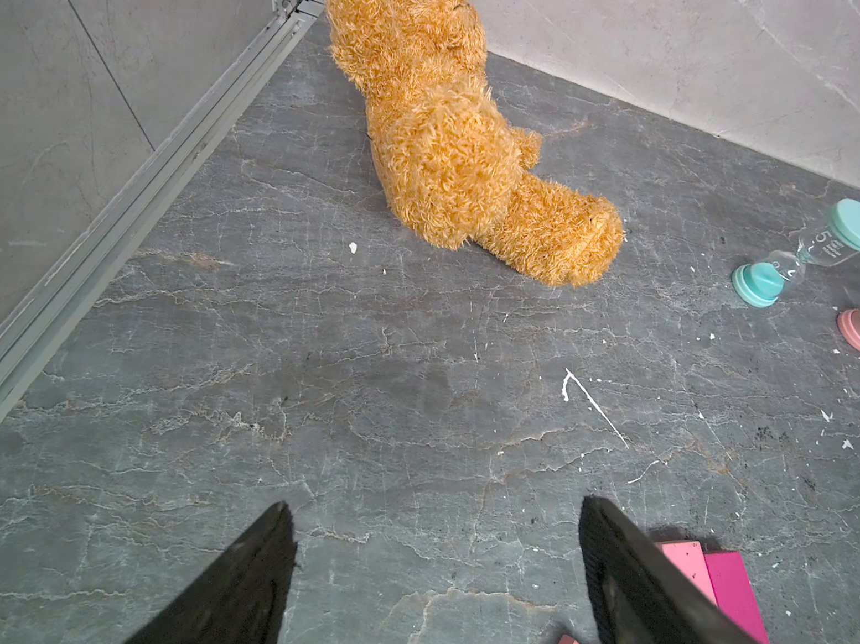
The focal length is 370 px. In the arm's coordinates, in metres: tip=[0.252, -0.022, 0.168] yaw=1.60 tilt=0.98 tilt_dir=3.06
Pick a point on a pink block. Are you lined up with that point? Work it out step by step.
Pink block: at (735, 600)
Where the gripper would land if it went straight down: (397, 532)
Gap right in the image ~ 0.214 m
Gap up in the image ~ -0.035 m
Image right, in the arm's axes = (cos(yaw), sin(yaw)) = (cos(1.60), sin(1.60)) = (-0.029, 1.000)
Image up, in the arm's axes = (-sin(yaw), cos(yaw)) = (-1.000, -0.029)
Move = gap right * image right + gap up * image up = 0.214 * (-0.029, 1.000) + (-0.035) * (-1.000, -0.029) = (0.029, 0.215) m
Target = tip + move = (0.252, -0.022) + (0.029, 0.215) = (0.281, 0.193) m
Length of the move = sqrt(0.029**2 + 0.215**2) = 0.217 m
Lined up (within 0.02 m)? 0.217 >= 0.02, so no
